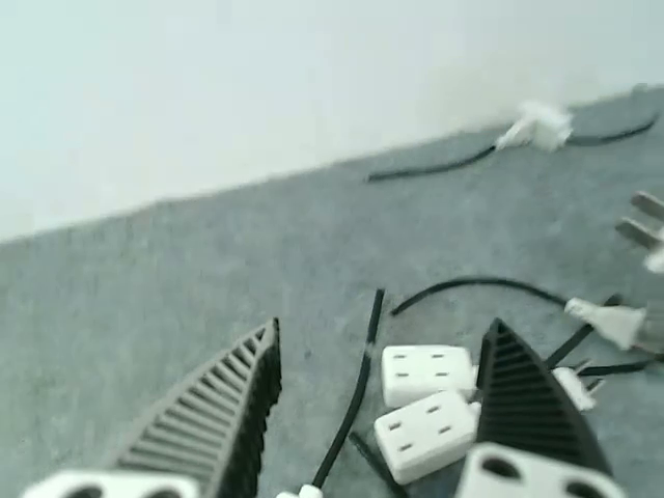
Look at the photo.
The point at (206, 466) and the point at (550, 91): which one is nearer to the camera?
the point at (206, 466)
How far does the camera sit from the point at (222, 107)?
16.4 in
Is the point at (376, 259) located more distant from the camera compared to the point at (115, 466)?
yes
How far is the point at (115, 466) from the point at (376, 259)?
11.6 in
The point at (45, 361) is how far from the camera?
13.2 in
Distance of the point at (181, 427) from camera < 1 in?
no
